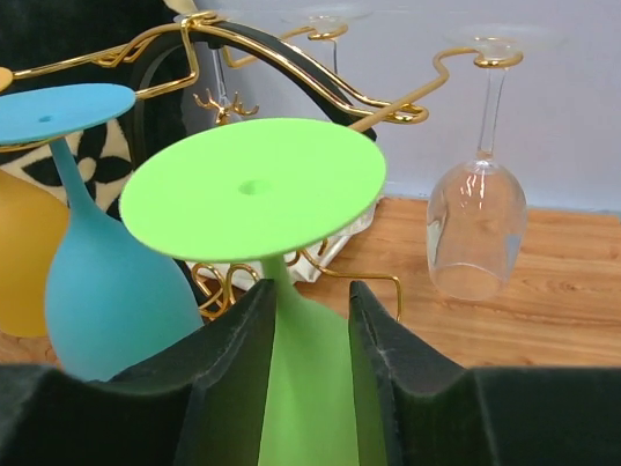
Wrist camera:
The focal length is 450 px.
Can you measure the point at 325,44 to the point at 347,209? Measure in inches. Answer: approx 20.8 inches
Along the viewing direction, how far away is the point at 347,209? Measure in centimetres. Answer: It's 11.1 centimetres away.
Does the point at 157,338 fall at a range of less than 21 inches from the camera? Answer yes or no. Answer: yes
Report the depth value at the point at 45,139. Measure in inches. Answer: Around 6.9 inches.
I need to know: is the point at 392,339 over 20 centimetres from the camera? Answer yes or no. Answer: no
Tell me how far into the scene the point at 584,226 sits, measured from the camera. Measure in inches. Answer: The camera is 21.6 inches from the point at 584,226.
